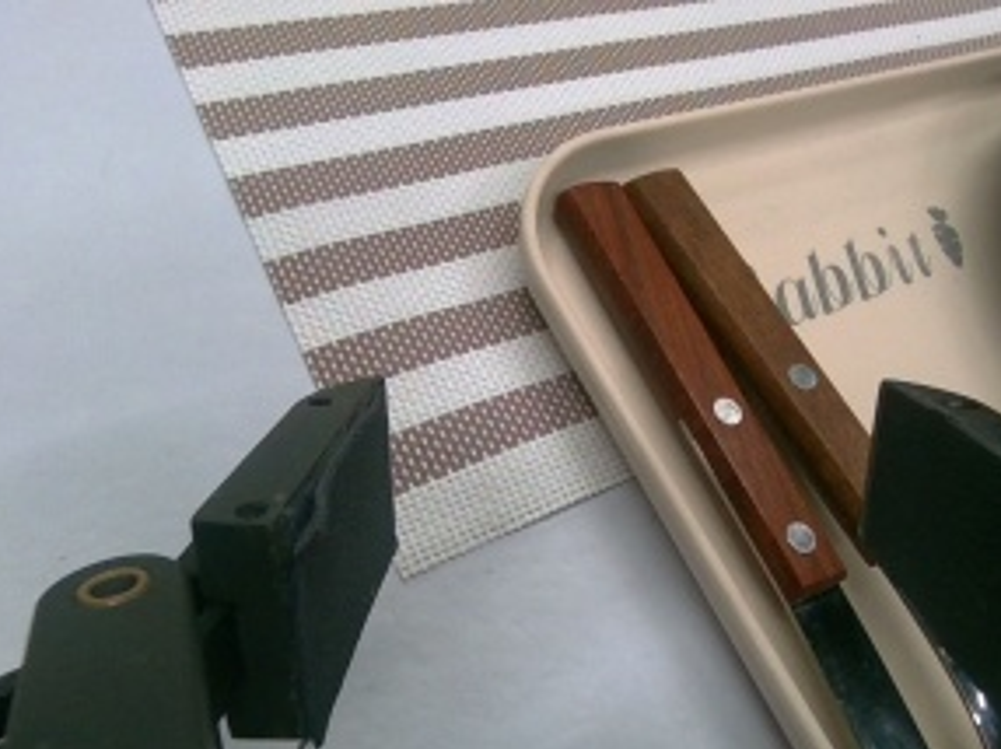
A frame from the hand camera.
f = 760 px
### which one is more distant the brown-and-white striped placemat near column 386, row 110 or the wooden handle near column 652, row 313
brown-and-white striped placemat

